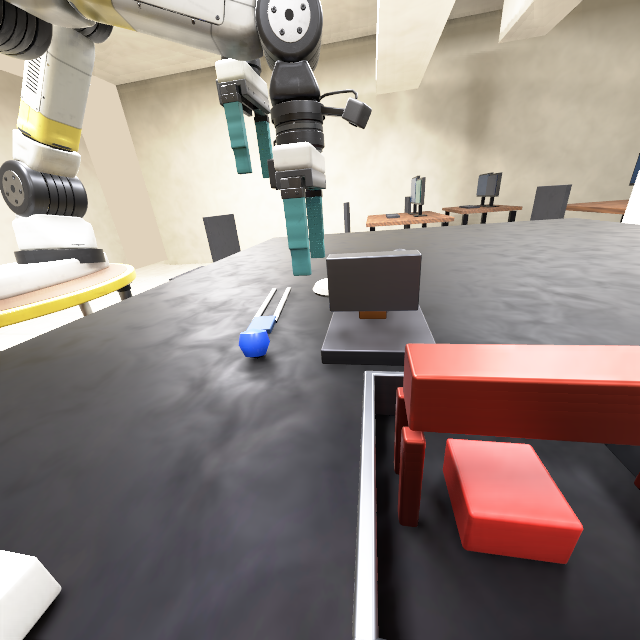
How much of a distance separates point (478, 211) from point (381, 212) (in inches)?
70.26

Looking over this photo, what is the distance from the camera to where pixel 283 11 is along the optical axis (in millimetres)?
288

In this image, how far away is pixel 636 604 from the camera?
11.3cm

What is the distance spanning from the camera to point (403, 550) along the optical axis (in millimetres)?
137

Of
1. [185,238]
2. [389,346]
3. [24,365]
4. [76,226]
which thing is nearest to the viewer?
[389,346]

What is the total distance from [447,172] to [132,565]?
5.533 m

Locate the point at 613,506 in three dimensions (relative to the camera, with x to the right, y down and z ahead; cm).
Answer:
(15.7, 10.0, 14.8)

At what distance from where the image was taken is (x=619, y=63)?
370.7 cm

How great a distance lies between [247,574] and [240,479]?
0.175 feet

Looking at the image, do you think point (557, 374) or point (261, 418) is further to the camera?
point (261, 418)

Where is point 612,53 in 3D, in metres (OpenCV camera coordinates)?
(3.911, -3.563, 3.681)

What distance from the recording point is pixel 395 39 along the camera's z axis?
2.450 metres

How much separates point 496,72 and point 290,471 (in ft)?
19.130

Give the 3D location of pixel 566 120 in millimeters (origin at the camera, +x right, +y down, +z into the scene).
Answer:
(3606, -2919, 4027)

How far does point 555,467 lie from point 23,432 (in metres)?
0.409

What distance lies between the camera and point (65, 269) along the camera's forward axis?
2.085ft

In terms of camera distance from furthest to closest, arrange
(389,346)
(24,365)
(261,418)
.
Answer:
(24,365), (389,346), (261,418)

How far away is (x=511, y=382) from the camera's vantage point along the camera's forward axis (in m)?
0.108

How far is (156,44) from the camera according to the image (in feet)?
12.439

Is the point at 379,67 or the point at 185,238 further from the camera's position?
the point at 185,238

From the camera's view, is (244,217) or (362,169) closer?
(362,169)

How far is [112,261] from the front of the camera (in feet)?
19.626

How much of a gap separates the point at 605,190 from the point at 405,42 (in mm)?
4092
